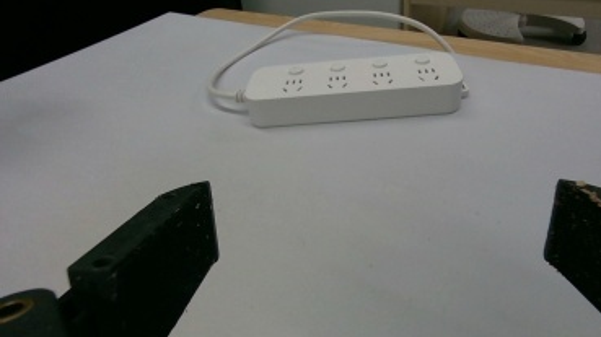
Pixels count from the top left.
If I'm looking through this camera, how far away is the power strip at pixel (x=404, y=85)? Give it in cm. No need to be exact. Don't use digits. thirty-one centimetres
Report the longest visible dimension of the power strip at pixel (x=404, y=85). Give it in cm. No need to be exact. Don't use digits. twenty centimetres
